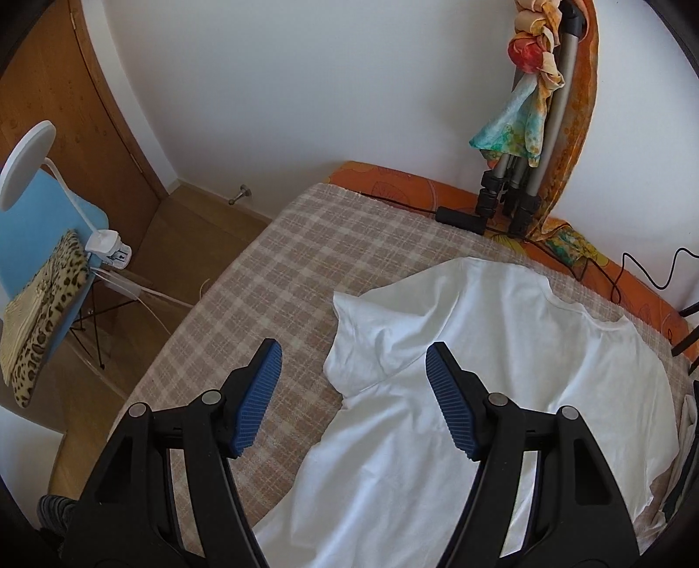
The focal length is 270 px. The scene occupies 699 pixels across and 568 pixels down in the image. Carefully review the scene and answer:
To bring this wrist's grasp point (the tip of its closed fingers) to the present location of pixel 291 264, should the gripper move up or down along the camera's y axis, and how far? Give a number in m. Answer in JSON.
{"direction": "up", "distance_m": 0.050}

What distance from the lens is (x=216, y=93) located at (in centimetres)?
50.3

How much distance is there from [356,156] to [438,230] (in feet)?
0.74

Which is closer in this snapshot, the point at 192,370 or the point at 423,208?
the point at 192,370

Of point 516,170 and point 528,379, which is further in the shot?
point 516,170

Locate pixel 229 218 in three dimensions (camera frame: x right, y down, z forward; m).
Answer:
(-0.481, -0.224, 0.975)

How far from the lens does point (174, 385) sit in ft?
0.85

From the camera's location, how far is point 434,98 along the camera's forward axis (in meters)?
0.28

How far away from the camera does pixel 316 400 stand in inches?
9.22

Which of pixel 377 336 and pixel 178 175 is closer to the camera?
pixel 377 336

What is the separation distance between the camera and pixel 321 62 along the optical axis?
320mm

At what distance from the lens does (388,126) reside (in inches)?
14.25

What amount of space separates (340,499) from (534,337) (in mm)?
242

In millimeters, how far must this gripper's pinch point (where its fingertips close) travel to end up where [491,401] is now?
73

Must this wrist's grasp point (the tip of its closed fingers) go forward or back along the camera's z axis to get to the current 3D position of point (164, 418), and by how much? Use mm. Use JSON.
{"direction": "back", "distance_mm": 68}

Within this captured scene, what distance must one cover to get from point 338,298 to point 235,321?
0.14 m

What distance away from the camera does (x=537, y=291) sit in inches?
9.89

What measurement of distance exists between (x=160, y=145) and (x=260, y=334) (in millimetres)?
1351

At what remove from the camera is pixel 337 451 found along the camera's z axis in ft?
0.62

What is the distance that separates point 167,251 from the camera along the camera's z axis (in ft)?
3.13

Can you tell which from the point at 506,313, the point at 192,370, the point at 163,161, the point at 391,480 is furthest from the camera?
the point at 163,161

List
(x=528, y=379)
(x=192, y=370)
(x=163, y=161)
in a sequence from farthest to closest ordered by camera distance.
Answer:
(x=163, y=161), (x=192, y=370), (x=528, y=379)

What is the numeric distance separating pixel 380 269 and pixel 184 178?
1.32 metres

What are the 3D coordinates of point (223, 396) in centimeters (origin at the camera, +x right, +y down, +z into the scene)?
(-4.0, 3.8, 7.1)

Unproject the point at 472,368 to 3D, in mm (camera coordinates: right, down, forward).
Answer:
(116, 88, 227)

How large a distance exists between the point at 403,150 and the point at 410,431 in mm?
378

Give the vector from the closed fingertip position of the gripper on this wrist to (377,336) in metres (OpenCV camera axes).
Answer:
(0.022, 0.019, 0.108)
